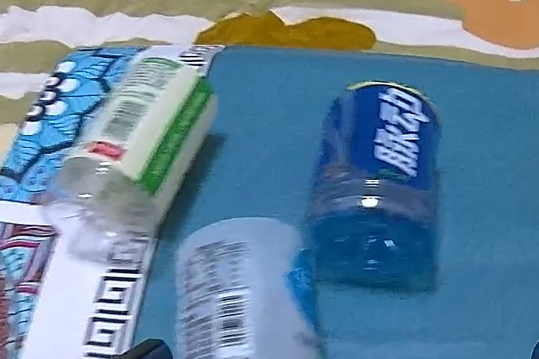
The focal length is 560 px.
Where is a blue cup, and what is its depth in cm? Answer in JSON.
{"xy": [375, 184], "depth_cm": 24.3}
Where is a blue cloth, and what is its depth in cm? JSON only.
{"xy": [513, 222], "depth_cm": 30.3}
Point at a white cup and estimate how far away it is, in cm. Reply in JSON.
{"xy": [248, 322], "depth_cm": 20.3}
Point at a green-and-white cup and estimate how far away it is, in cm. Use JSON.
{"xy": [139, 154], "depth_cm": 25.7}
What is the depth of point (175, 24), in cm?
71.3
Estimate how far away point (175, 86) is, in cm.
28.3
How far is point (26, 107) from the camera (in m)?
0.615
